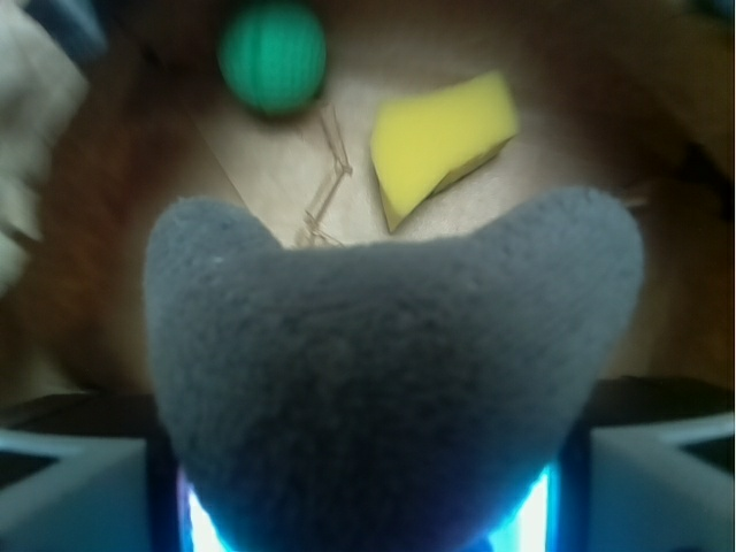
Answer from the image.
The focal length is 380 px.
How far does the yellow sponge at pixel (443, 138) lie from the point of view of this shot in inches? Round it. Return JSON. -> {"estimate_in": 6}
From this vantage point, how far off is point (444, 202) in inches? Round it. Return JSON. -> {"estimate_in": 7}
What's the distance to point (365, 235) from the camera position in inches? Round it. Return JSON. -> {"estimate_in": 7}
